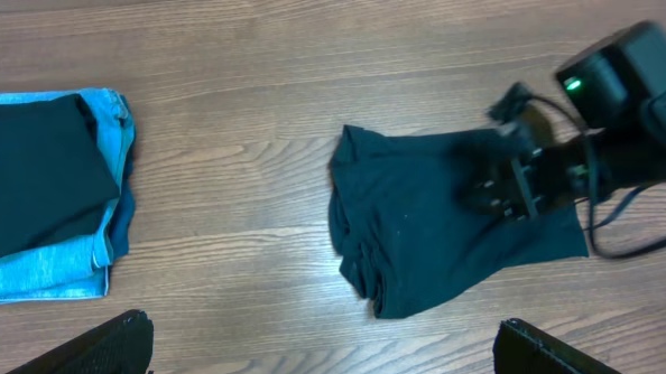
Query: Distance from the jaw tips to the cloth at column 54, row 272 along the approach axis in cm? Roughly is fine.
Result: Approximately 26 centimetres
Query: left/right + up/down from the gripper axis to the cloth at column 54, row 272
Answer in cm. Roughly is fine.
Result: 31 centimetres left and 18 centimetres down
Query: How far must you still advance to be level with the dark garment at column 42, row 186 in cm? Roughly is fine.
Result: Approximately 28 centimetres
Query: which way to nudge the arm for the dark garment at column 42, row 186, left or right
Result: Left
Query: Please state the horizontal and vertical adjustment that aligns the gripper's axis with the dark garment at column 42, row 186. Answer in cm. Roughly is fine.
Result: 30 centimetres left and 8 centimetres down
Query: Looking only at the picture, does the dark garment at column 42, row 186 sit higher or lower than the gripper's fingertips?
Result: Higher
